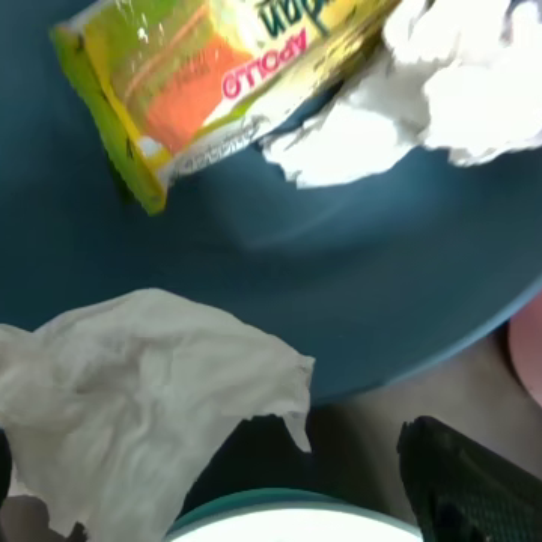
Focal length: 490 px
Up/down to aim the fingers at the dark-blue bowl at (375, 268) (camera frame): up
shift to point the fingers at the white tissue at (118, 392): 1.4cm left; 1.2cm up
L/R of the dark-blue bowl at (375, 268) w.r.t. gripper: right
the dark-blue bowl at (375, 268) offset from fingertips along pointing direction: 5.0cm
